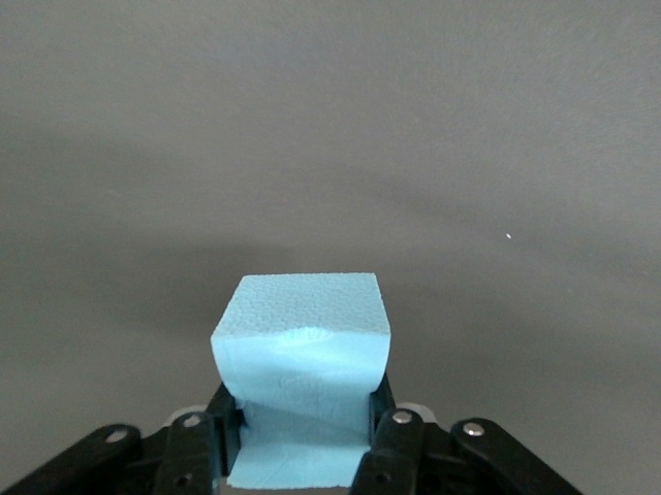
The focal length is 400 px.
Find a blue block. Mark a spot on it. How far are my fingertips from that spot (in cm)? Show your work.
Where the fingertips would meet: pixel (308, 403), depth ≈ 16.4 cm
Blue block: pixel (302, 340), depth ≈ 11.4 cm
Ahead = object depth − fingertip depth = 11.4 − 16.4 = -5.0 cm
Right of the fingertips ≈ 0.1 cm
Down from the fingertips ≈ -3.7 cm
Total distance = √(ahead² + right² + down²) = √((-5.0)² + 0.1² + (-3.7)²) = 6.2 cm
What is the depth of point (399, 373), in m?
0.296
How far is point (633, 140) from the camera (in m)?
0.247
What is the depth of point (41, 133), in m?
0.234
